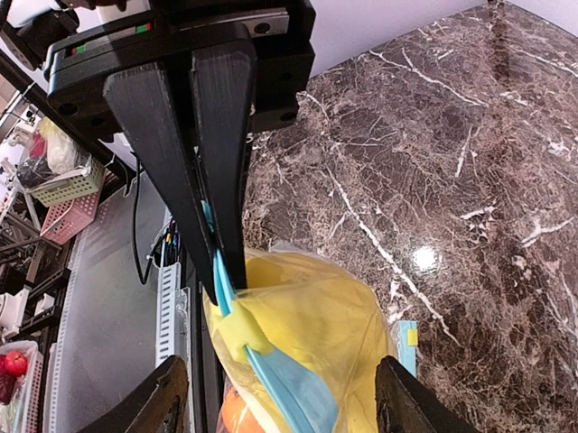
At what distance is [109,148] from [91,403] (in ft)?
1.879

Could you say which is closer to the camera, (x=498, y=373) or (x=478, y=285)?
(x=498, y=373)

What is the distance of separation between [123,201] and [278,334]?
0.717 meters

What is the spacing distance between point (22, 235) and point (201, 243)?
3.871 meters

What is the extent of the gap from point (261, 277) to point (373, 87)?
0.458 m

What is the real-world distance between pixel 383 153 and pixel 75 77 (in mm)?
368

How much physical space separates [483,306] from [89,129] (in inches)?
12.32

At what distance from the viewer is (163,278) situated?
46.3 centimetres

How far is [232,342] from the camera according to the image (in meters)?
0.089

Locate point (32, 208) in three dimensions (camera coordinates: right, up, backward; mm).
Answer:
(-2758, 94, -2688)

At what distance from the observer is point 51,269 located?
8.762ft

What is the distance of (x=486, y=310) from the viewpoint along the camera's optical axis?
0.750ft

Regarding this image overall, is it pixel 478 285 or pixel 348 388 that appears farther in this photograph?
pixel 478 285

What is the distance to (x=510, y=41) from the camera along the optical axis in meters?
0.368

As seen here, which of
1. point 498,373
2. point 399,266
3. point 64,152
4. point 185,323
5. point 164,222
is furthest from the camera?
point 64,152

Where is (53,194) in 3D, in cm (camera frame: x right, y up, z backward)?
(-57.6, 5.8, -64.0)

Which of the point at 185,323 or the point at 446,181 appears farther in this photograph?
the point at 185,323

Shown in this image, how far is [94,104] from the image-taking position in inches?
3.52

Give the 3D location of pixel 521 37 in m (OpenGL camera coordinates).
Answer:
(0.418, 0.312, -0.360)

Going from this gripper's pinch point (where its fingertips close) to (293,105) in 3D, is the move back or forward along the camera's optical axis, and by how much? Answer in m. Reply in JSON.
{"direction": "forward", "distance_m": 0.041}

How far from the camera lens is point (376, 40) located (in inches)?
22.05

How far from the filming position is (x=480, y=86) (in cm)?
35.8

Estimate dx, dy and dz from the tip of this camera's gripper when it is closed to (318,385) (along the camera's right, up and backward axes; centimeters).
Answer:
(1.1, 0.0, 0.7)

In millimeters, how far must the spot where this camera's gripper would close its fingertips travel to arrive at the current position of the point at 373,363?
34

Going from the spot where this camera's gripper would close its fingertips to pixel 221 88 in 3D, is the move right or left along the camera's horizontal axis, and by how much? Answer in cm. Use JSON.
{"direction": "left", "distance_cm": 1.7}

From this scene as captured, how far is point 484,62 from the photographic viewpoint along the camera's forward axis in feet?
1.233

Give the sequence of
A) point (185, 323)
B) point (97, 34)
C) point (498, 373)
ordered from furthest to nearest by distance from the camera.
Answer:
point (185, 323), point (498, 373), point (97, 34)
